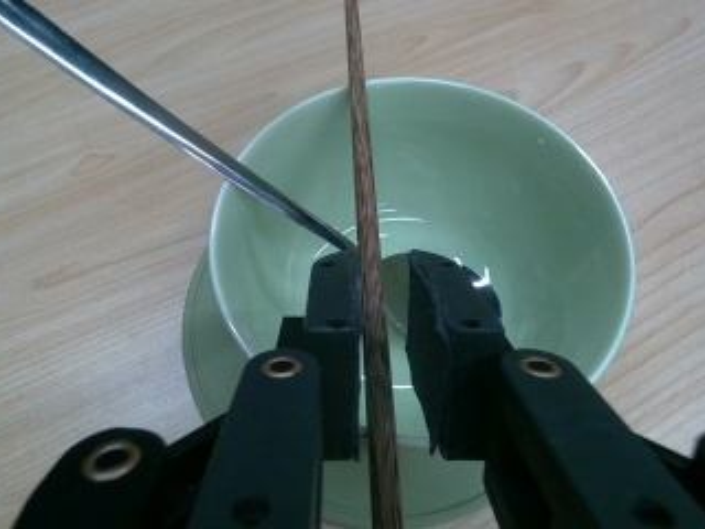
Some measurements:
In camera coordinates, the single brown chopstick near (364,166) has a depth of 131 millimetres.
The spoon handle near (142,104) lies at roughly 129 millimetres from the camera.
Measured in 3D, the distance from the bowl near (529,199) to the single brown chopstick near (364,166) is 71 millimetres.
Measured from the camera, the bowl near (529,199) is 170 millimetres away.
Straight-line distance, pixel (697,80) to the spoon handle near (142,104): 296 millimetres.
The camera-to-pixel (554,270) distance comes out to 165 millimetres.
